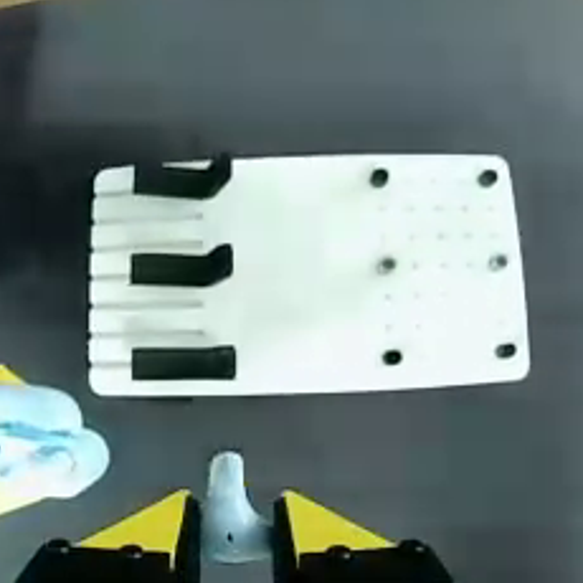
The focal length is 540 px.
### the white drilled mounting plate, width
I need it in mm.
157 mm

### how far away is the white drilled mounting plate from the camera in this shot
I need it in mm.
344 mm

